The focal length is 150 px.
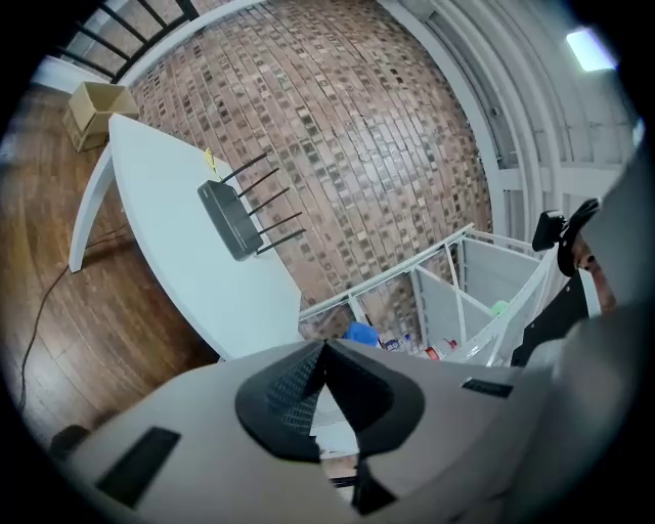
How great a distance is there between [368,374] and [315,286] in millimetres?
857

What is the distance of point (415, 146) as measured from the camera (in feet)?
2.370

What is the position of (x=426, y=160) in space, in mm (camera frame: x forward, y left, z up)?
(752, -609, 613)

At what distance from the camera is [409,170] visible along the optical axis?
0.764 meters

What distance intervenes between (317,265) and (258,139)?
2.467 ft

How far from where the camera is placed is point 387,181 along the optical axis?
2.535 ft

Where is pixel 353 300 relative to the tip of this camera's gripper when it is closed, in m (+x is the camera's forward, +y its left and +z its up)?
(0.759, -0.147, -0.181)

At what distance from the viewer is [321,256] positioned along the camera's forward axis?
857mm

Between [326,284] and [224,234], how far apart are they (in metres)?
0.636

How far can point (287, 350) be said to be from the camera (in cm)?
8.7

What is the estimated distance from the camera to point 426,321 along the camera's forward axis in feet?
3.417

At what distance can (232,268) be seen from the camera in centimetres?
39.5

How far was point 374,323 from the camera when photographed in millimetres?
1059

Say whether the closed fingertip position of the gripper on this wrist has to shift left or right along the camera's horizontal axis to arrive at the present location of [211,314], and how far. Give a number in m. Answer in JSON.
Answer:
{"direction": "left", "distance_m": 0.240}

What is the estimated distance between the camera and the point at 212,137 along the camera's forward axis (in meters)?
0.586

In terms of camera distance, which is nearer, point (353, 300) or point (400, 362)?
point (400, 362)

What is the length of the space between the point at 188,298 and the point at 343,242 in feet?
2.404

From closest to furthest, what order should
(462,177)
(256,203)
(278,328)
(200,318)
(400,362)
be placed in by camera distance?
(400,362) → (200,318) → (278,328) → (256,203) → (462,177)

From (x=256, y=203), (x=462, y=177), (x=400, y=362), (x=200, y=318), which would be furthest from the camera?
(x=462, y=177)

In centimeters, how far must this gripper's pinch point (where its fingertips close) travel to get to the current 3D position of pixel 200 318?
27.6

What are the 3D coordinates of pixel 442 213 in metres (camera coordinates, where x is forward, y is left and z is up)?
(0.865, -0.771, 0.311)

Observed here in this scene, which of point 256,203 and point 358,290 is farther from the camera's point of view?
point 358,290

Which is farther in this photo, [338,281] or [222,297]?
[338,281]

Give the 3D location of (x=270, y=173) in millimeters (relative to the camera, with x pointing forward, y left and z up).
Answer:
(529, 216, 334)

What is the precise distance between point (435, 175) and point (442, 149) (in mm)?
202

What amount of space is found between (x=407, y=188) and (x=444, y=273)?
706 mm

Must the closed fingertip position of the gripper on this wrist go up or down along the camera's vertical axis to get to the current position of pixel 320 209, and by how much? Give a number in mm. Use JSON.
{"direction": "up", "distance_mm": 319}
